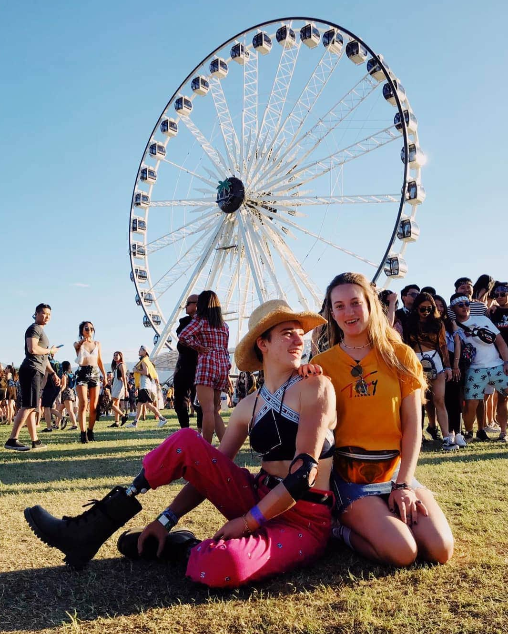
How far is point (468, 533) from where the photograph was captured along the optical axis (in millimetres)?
2718

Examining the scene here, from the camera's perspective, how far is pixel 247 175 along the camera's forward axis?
64.0 feet

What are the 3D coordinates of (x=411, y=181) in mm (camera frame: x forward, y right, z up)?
(14879, 4375, 3766)

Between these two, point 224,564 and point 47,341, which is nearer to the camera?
point 224,564

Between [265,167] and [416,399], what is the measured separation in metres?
17.7

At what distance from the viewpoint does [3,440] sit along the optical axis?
841cm

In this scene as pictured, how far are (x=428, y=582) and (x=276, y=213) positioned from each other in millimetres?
17215

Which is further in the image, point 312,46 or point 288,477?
point 312,46

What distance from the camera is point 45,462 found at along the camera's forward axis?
18.3ft

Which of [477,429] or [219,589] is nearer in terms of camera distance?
[219,589]

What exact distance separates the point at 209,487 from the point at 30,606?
81 centimetres

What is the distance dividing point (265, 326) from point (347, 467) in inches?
30.6

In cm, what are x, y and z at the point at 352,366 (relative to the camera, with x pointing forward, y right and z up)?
(265, 49, -25)

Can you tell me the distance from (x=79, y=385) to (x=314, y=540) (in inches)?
228

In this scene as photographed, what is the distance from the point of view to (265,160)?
63.0 ft

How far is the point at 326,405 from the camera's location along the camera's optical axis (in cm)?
225

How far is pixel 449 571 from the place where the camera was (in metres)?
2.20

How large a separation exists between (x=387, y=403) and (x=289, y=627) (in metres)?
1.12

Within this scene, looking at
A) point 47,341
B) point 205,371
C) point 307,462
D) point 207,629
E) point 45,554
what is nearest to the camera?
point 207,629

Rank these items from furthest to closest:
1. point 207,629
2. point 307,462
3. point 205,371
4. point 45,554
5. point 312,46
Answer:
point 312,46 → point 205,371 → point 45,554 → point 307,462 → point 207,629

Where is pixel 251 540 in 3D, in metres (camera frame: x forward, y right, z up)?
(2.09, -0.01, -0.88)

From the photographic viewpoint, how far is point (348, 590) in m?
2.04

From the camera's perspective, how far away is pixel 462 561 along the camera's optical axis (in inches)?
91.2
